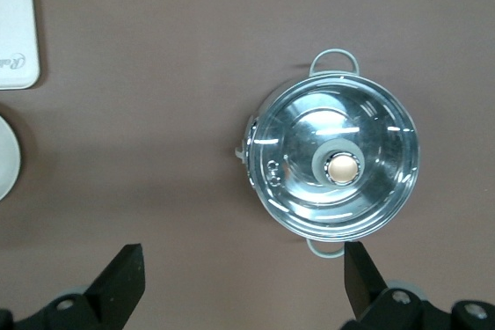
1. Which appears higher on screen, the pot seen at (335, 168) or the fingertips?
The pot seen at (335, 168).
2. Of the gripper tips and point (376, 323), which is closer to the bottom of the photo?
Point (376, 323).
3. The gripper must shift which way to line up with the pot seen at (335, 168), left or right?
Right.
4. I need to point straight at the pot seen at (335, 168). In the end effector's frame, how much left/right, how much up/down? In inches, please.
4.0 inches to the right; 1.1 inches down.
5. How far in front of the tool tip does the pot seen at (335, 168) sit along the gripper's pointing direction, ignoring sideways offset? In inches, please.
10.6 inches.
